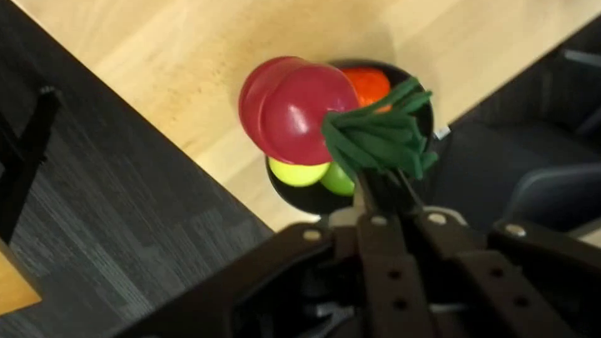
Find the distance between the black bowl at <303, 198> and the camera. Answer in meters. Digits only.
0.45
How far does the camera sit from the spot at pixel <221, 206>? Answer in meters. Digits only.
1.40
The spot at pixel <40, 317> is how far from the camera? Answer in meters. Digits only.
1.47
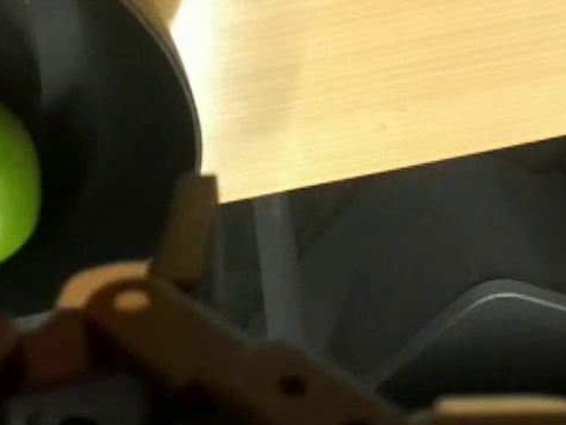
Find the distance between the spot at pixel <168, 131> and the camera. Answer in meters. Digits only.
0.28
How far does the camera sit from the spot at pixel <140, 406>? Answer in meters. Digits only.
0.12
The spot at pixel <386, 360> is how far from the camera? Answer in meters. Digits only.
1.00
